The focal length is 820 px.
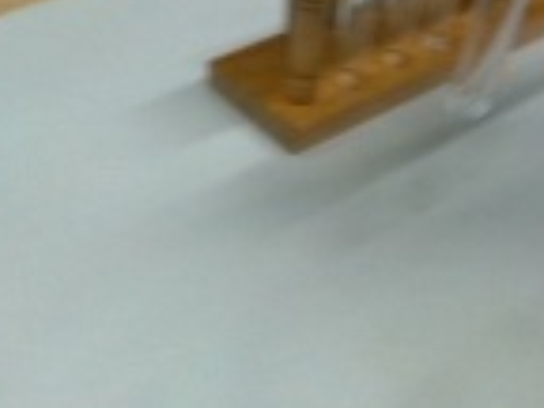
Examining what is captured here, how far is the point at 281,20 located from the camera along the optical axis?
1.485ft

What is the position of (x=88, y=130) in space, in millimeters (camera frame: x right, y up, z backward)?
(-85, 34, -373)

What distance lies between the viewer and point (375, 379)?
0.28 metres

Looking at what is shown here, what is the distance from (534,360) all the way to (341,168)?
4.48 inches

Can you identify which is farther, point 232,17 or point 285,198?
point 232,17

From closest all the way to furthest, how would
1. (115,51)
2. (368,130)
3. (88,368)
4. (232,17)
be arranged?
(88,368)
(368,130)
(115,51)
(232,17)

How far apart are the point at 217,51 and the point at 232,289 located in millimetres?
164

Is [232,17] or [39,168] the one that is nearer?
[39,168]

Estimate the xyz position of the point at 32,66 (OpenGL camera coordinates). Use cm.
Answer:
(-12.4, 7.1, -41.0)

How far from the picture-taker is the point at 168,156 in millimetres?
363

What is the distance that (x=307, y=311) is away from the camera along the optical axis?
0.30 metres

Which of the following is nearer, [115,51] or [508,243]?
[508,243]

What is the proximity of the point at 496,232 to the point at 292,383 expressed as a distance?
0.11 meters

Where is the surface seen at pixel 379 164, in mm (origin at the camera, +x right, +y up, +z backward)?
(47, 18, -367)

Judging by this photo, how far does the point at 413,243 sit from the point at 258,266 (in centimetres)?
6.3

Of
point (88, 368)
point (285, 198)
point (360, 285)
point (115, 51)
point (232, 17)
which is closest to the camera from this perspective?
point (88, 368)

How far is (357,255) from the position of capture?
1.068 feet

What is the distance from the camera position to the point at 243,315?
30.0 centimetres

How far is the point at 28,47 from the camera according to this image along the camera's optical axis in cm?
42.2

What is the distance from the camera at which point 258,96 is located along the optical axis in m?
0.38

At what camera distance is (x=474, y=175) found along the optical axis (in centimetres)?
36.5

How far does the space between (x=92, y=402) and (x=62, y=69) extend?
197 mm

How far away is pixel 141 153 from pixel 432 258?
0.13 metres
